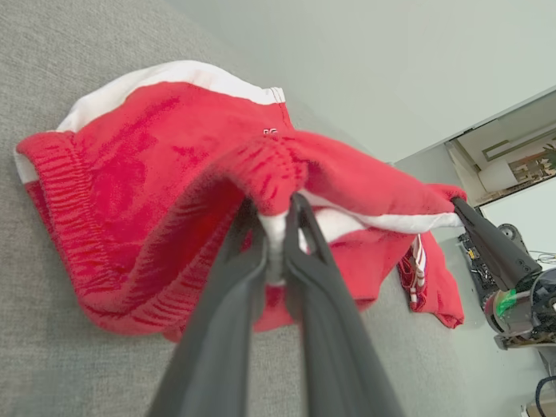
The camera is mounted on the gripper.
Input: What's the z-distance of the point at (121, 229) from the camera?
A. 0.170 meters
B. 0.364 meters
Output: A. 0.170 meters
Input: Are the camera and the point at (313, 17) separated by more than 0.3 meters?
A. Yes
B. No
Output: A. Yes
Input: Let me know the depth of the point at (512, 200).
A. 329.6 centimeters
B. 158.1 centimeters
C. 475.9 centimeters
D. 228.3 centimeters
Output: A. 329.6 centimeters
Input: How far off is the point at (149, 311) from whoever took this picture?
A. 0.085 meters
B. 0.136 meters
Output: B. 0.136 meters
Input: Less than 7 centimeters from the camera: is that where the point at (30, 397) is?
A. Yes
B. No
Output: B. No
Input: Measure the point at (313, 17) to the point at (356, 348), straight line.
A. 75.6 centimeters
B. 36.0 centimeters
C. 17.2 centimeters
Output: A. 75.6 centimeters
